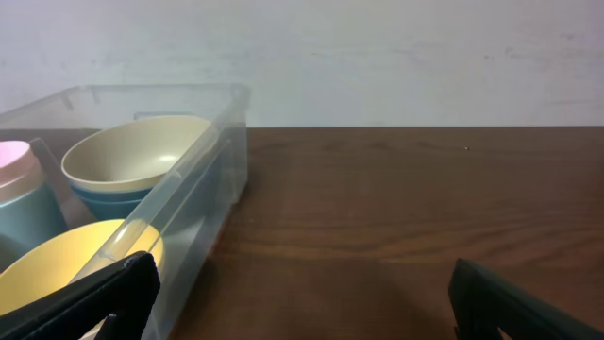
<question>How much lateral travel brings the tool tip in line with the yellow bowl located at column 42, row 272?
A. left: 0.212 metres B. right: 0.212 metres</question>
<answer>A.</answer>
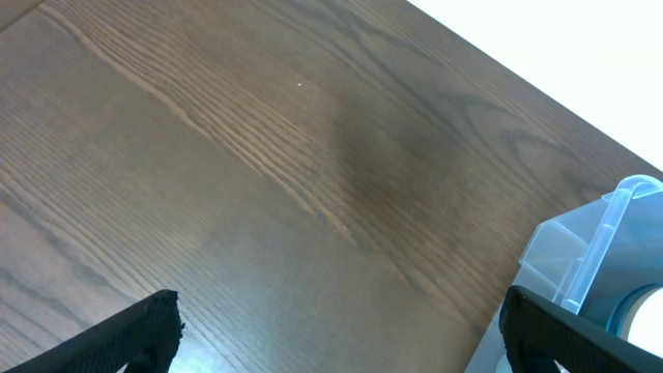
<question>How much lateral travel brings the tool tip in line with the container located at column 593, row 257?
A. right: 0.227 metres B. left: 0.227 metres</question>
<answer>A.</answer>
